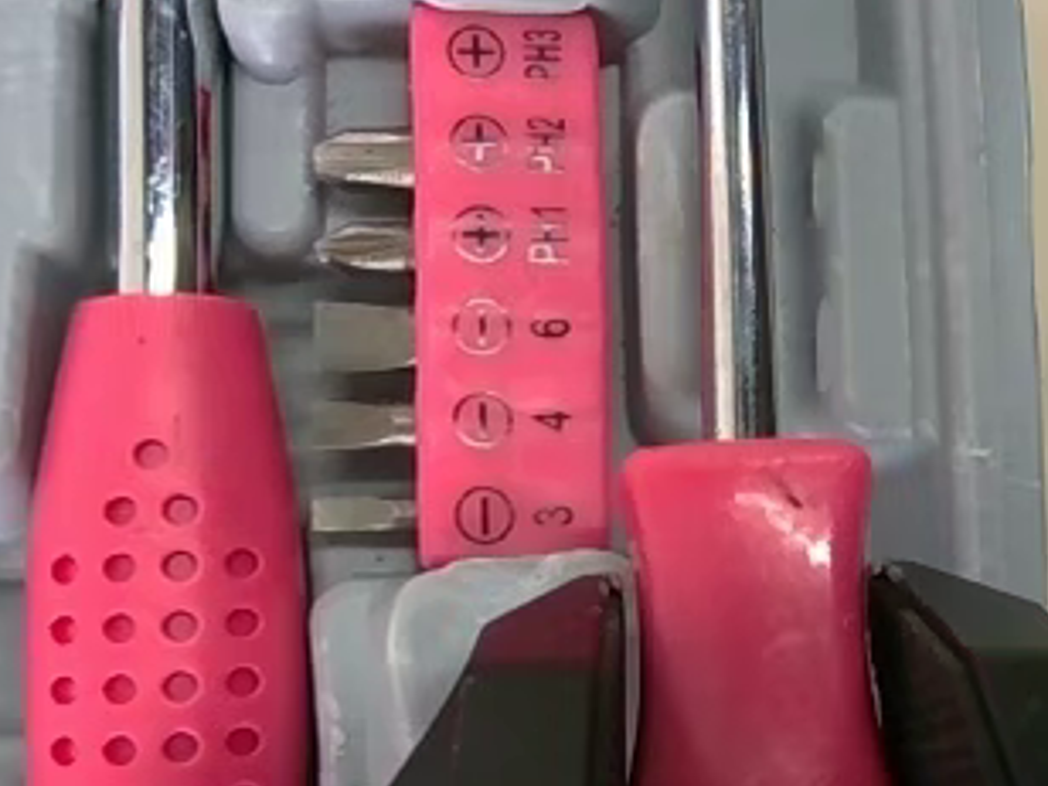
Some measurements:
**Question:** Moving the screwdriver @ column 165, row 569 horizontally to reach the pink tape measure @ column 505, row 90: right or left?
**Answer:** right

**Question:** Vertically in the image, from the pink tape measure @ column 505, row 90 to the screwdriver @ column 165, row 569: up or down?
**Answer:** down

**Question:** width of the pink tape measure @ column 505, row 90 more than 3 cm?
**Answer:** no

